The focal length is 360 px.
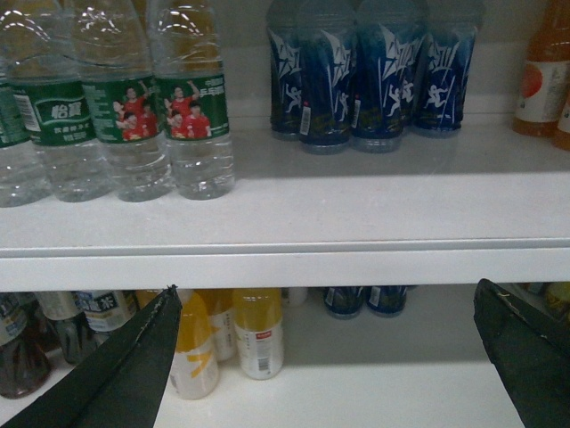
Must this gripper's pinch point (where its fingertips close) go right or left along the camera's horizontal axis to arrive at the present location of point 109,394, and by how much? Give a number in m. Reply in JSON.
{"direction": "left", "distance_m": 0.043}

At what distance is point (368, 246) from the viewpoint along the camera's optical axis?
0.946 ft

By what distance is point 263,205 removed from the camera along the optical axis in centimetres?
34.7

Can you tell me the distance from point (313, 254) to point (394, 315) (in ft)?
1.283

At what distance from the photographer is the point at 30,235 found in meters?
0.305

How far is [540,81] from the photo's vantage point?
475 millimetres

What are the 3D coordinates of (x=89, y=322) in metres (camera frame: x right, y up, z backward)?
(-0.267, -0.131, -0.465)

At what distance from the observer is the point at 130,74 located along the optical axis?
302 millimetres

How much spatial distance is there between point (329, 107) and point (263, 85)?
16.6 centimetres

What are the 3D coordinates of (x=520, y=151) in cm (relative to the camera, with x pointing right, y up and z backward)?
(30.3, 9.6, -46.8)

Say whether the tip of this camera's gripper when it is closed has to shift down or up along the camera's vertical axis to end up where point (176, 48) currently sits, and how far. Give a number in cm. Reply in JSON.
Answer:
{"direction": "up", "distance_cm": 16.6}

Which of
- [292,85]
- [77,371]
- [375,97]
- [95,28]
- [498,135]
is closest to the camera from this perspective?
[77,371]

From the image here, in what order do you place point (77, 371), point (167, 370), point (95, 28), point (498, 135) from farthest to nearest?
1. point (498, 135)
2. point (95, 28)
3. point (167, 370)
4. point (77, 371)

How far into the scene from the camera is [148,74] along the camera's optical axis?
313 mm

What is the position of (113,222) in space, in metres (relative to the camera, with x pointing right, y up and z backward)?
(-0.163, 0.001, -0.323)

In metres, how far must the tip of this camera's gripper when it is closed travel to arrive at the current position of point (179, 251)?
0.214

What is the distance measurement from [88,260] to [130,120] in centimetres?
12.7

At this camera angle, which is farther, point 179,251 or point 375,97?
point 375,97

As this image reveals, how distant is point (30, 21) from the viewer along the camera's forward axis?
28.7 centimetres

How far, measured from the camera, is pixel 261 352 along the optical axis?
1.584 feet

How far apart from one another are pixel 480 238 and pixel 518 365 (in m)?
0.229

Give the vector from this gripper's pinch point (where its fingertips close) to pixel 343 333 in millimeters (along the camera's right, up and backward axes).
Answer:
(76, -162, -495)

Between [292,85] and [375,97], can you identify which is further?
[292,85]

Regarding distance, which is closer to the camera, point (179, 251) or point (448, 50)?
point (179, 251)

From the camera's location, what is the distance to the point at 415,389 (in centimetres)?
50.4

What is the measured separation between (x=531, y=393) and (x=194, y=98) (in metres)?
0.302

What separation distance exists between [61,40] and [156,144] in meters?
0.110
